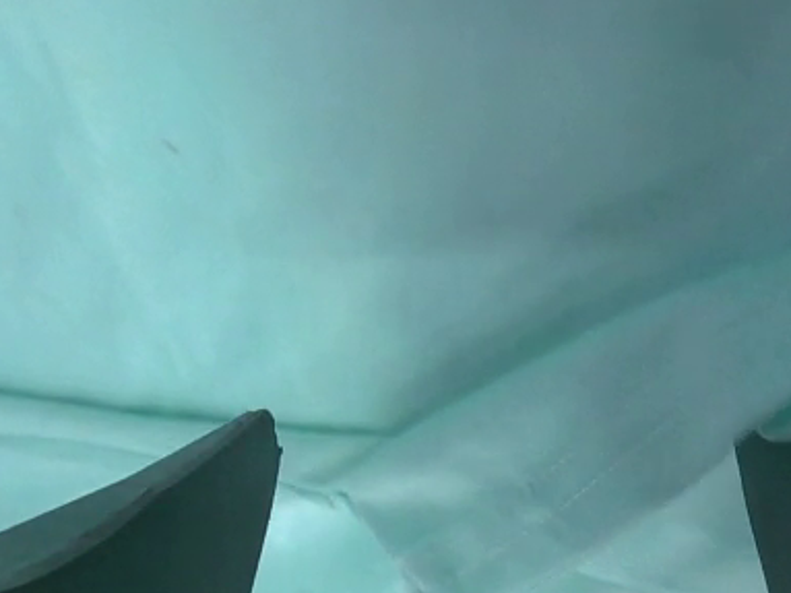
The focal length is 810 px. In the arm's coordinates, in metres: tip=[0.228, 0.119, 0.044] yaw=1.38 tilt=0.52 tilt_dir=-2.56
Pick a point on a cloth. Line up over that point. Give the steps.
Cloth: at (544, 162)
Where the gripper would land: (549, 364)
Gap right in the image ≈ -0.005 m
Gap up in the image ≈ 0.041 m
Image right, in the arm's axes = (cos(yaw), sin(yaw)) = (cos(1.38), sin(1.38)) = (0.190, 0.982)
Image up, in the arm's axes = (-sin(yaw), cos(yaw)) = (-0.982, 0.190)
Move = gap right × image right + gap up × image up = -0.005 × (0.190, 0.982) + 0.041 × (-0.982, 0.190) = (-0.041, 0.003) m
Target = tip + move = (0.228, 0.119) + (-0.041, 0.003) = (0.187, 0.122) m
Distance to move = √((-0.041)² + 0.003²) = 0.041 m
Already lined up (within 0.02 m)? 0.041 ≥ 0.02, so no
